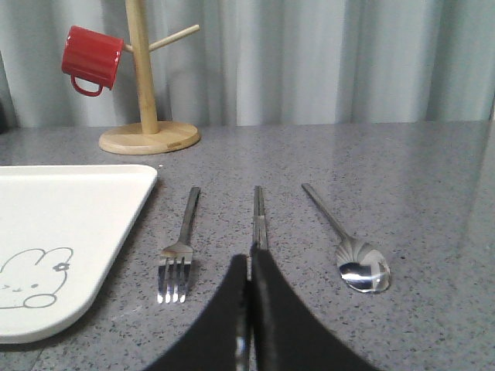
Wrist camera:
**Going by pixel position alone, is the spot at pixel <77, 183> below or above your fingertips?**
Above.

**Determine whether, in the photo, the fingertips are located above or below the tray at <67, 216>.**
Below.

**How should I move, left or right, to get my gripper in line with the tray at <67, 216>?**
Left.

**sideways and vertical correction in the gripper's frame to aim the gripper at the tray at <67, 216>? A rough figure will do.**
171 millimetres to the left / 91 millimetres down.

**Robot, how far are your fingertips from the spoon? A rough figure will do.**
177 millimetres.

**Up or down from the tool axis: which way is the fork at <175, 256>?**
Down.

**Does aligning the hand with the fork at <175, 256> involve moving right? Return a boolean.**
False

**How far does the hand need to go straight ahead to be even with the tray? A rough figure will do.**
224 millimetres.

